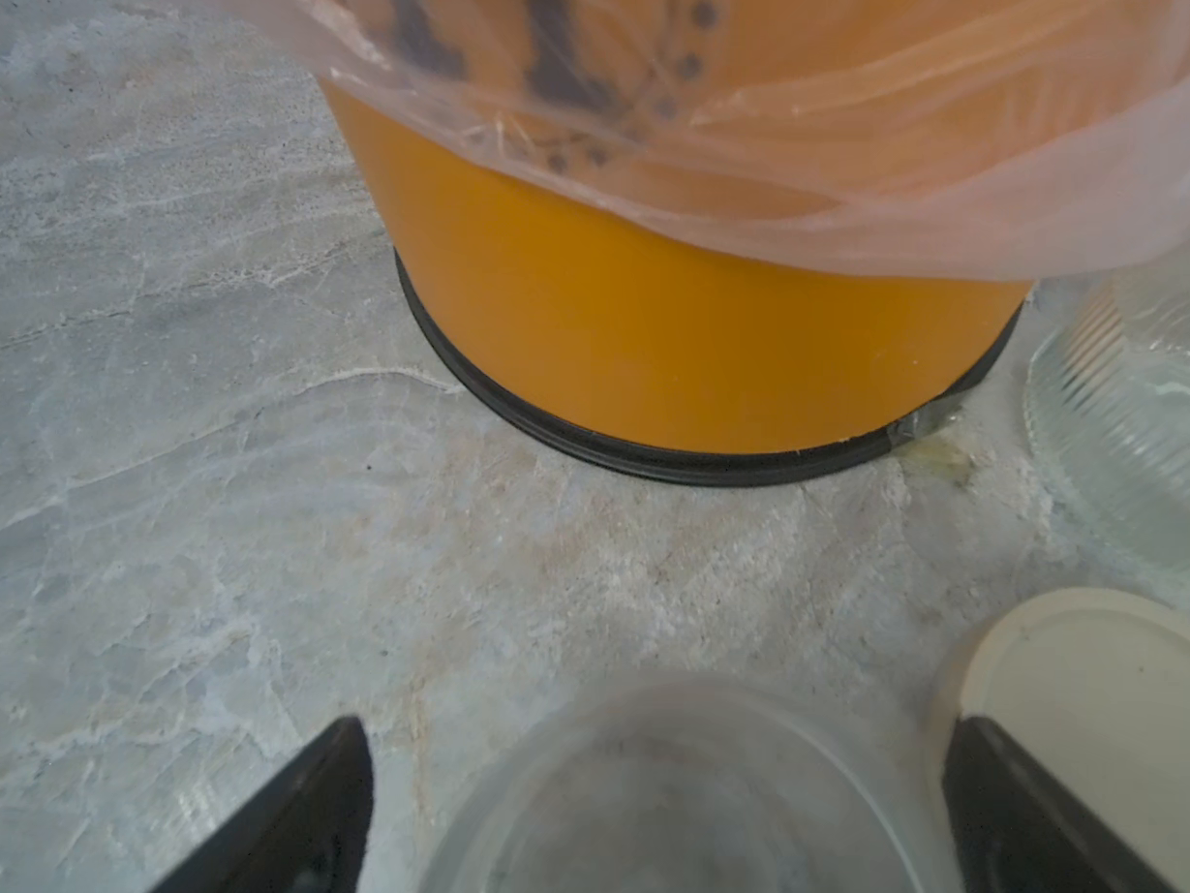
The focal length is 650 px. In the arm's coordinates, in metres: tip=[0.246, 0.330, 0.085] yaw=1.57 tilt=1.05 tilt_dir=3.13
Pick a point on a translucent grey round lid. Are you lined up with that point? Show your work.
Translucent grey round lid: pixel (686, 825)
Where the gripper would land if lowered straight down: (673, 789)
Error right in the picture ≈ 0.003 m
Error up in the picture ≈ -0.007 m
Picture right, in the arm's axes = (cos(yaw), sin(yaw)) = (cos(1.57), sin(1.57)) = (0.001, 1.000)
Picture up, in the arm's axes = (-sin(yaw), cos(yaw)) = (-1.000, 0.001)
Move = error right × picture right + error up × picture up = 0.003 × (0.001, 1.000) + (-0.007) × (-1.000, 0.001) = (0.007, 0.003) m
Goal = tip + move = (0.246, 0.330) + (0.007, 0.003) = (0.253, 0.333) m
Length of the move = √(0.007² + 0.003²) = 0.008 m
Lined up (within 0.02 m)? 0.008 < 0.02, so yes
